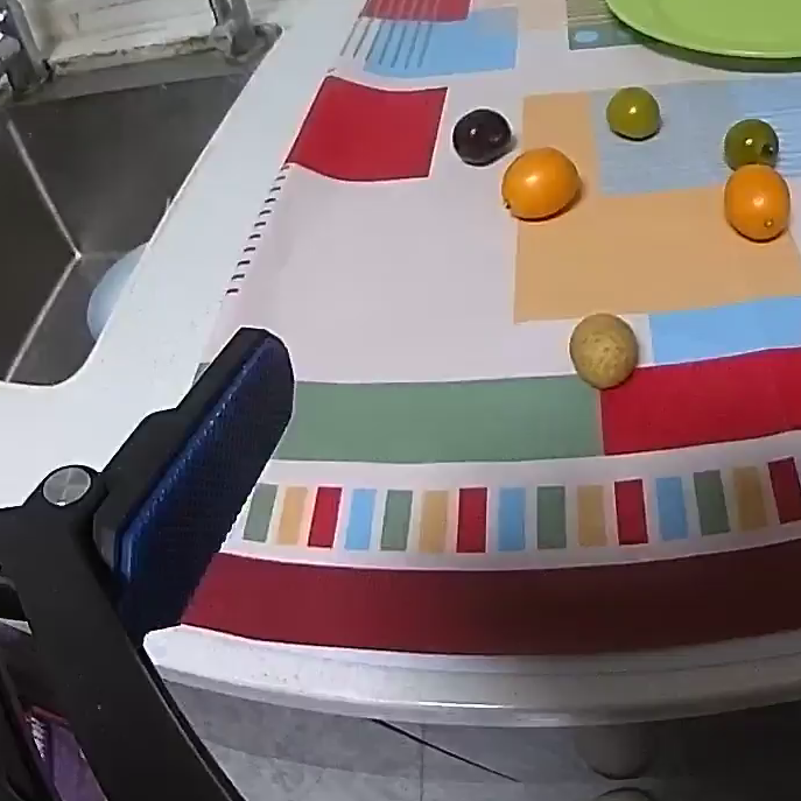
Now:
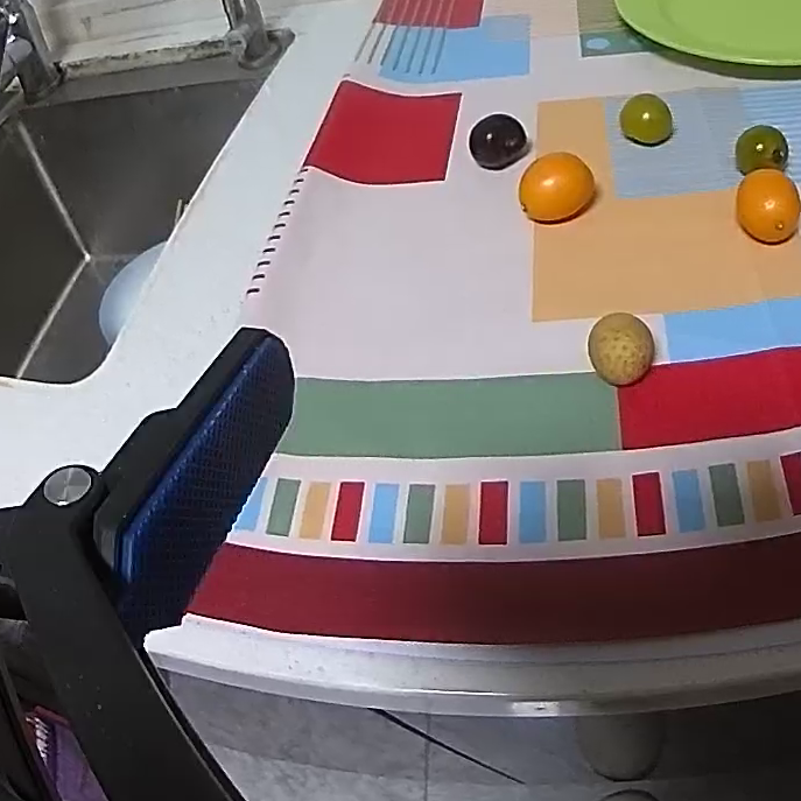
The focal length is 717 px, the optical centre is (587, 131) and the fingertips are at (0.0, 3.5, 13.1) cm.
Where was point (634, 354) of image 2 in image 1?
[617, 356]
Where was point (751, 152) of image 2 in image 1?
[740, 147]
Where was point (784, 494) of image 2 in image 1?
[770, 502]
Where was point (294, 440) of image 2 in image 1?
[288, 441]
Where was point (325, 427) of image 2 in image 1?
[307, 430]
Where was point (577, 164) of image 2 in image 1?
[562, 160]
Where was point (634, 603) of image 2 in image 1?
[618, 613]
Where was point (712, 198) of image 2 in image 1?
[700, 195]
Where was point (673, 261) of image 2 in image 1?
[659, 259]
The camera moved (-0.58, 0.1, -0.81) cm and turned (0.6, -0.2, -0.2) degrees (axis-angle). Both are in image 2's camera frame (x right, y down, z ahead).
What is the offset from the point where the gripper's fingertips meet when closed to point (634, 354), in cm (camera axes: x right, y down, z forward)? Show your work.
Same point in image 1: (617, 356)
Lens distortion: small
Without the rotation = (617, 356) rotated by (-0.6, 0.2, 0.2) degrees = (619, 364)
Parallax in x = 619 − 634 = -15 px
Pixels from centre = 619 − 587 = 32 px
Depth = (focal length × move right − pixels from centre × move ahead) ÷ parallax = (717 × (-0.58) − 32 × (-0.81)) ÷ (-15) = (-415.86 − (-25.92)) ÷ (-15) = -389.94 ÷ (-15) = 26.0 cm
Right of the camera ≈ 1.8 cm
Down from the camera ≈ 8.4 cm
Offset = (right, down, depth) − fingertips = (1.8, 8.4, 26.0) − (0.0, 3.5, 13.1) = (1.8, 4.9, 12.9) cm
Between the fingers? no
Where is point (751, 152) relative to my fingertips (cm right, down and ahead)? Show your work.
Same point in image 1: (740, 147)
Lens distortion: small
Without the rotation = (740, 147) rotated by (-0.6, 0.2, 0.2) degrees = (743, 155)
Parallax in x = 743 − 751 = -8 px, too small to triangulate
Depth by eye ≈ 35.9 cm
Right of the camera = (x − centre x) × depth ÷ focal length = (751 − 587) × 35.9 ÷ 717 = 8.2 cm
Down from the camera = (y − centre y) × depth ÷ focal length = (152 − 131) × 35.9 ÷ 717 = 1.1 cm
Offset = (right, down, depth) − fingertips = (8.2, 1.1, 35.9) − (0.0, 3.5, 13.1) = (8.2, -2.4, 22.8) cm
Between the fingers? no
